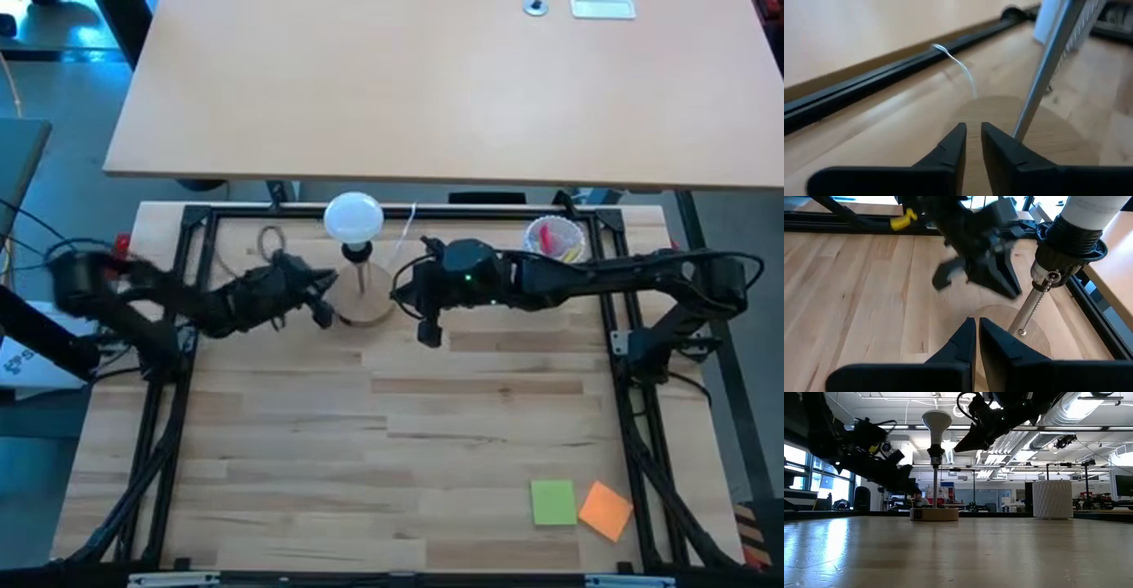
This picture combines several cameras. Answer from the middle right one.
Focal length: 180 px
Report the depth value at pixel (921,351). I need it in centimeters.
Somewhere near 28 cm.
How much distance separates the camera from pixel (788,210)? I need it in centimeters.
I'd say 48 cm.
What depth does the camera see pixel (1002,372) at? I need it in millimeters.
64 mm.
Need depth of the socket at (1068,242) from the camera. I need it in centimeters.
Looks like 17 cm.
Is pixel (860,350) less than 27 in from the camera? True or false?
True
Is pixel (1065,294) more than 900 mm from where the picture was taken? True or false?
False
